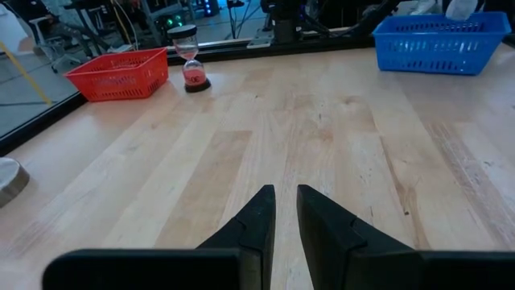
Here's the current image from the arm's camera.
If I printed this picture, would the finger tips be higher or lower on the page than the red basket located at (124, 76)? Lower.
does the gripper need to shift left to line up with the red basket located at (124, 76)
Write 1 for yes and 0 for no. 1
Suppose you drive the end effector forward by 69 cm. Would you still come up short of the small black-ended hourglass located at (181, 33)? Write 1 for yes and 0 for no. 0
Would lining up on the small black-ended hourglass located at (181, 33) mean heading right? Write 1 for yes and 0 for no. 0
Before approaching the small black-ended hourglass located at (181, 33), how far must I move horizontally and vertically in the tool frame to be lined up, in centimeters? Left by 13.0 cm, then up by 8.4 cm.
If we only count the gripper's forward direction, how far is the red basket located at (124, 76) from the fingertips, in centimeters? About 35.0 cm.
